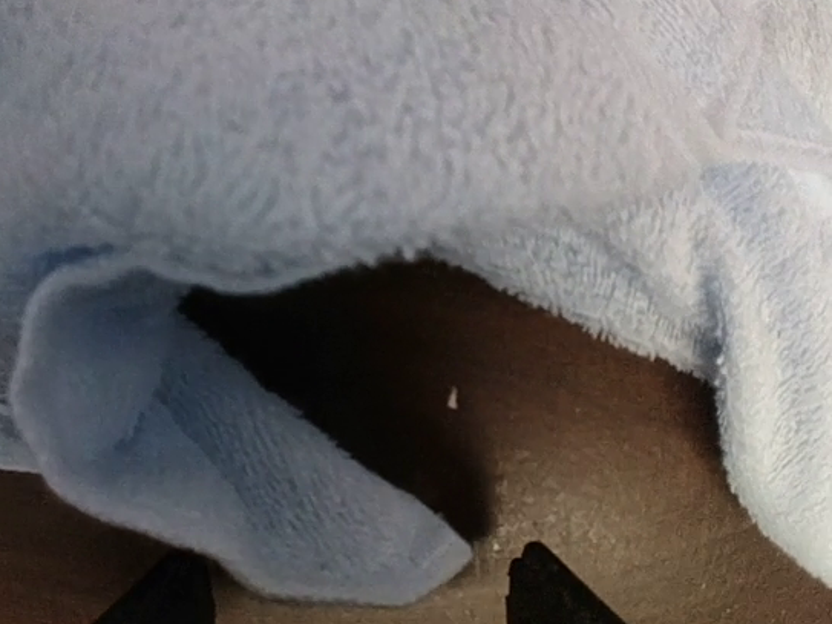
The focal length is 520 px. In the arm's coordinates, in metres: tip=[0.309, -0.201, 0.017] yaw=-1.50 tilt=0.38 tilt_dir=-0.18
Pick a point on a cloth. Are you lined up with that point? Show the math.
Cloth: at (112, 120)
Spot straight below the gripper: (360, 572)
Error right in the picture ≈ -0.029 m
Error up in the picture ≈ 0.074 m
Picture right, in the arm's axes = (cos(yaw), sin(yaw)) = (cos(-1.50), sin(-1.50)) = (0.071, -0.997)
Picture up, in the arm's axes = (-sin(yaw), cos(yaw)) = (0.997, 0.071)
Move = error right × picture right + error up × picture up = -0.029 × (0.071, -0.997) + 0.074 × (0.997, 0.071) = (0.072, 0.034) m
Goal = tip + move = (0.309, -0.201) + (0.072, 0.034) = (0.381, -0.167) m
Distance to move = √(0.072² + 0.034²) = 0.080 m
Lined up (within 0.02 m)? 0.080 ≥ 0.02, so no
